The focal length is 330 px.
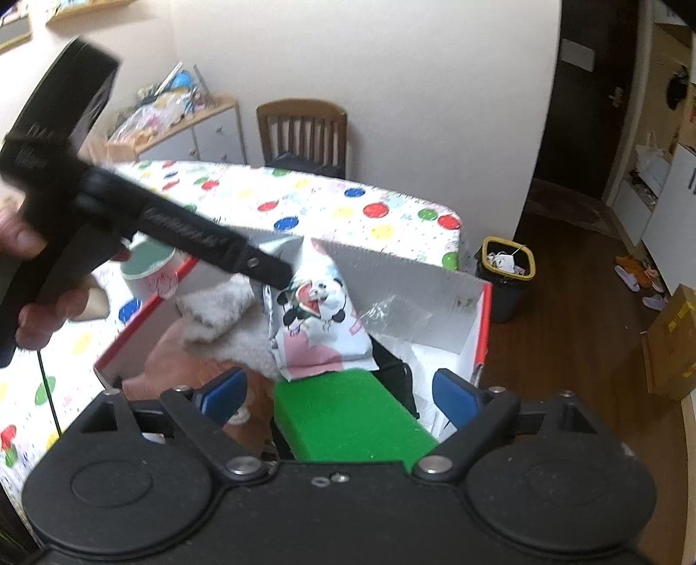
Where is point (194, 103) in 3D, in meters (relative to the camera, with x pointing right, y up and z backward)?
(-0.607, 0.799, -1.065)

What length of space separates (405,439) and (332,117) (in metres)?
1.132

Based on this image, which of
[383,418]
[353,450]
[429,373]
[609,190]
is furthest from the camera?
[609,190]

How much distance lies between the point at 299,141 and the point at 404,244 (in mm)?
993

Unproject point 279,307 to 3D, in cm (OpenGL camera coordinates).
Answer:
(-4.5, -0.8, -23.5)

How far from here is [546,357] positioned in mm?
1111

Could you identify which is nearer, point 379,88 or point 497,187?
point 379,88

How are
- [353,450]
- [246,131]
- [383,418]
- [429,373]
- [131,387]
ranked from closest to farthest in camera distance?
[353,450] < [383,418] < [131,387] < [429,373] < [246,131]

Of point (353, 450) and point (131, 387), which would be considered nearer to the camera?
point (353, 450)

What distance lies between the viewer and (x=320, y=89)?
3.447 ft

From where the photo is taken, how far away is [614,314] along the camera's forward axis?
1245mm

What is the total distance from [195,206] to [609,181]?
2.946m

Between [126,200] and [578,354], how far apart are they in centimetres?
152.0

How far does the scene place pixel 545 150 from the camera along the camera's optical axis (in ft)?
6.550

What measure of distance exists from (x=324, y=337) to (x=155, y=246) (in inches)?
11.57

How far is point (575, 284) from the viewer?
1399 millimetres

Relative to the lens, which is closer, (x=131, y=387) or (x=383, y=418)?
(x=383, y=418)

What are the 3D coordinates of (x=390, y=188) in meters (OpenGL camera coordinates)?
(0.200, 0.440, -1.254)

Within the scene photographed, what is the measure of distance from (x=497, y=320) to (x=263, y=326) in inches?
47.61

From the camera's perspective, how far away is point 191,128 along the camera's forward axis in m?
0.998

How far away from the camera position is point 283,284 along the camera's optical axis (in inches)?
7.19

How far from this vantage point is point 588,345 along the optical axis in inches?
44.55

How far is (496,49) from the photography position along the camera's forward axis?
2.404ft
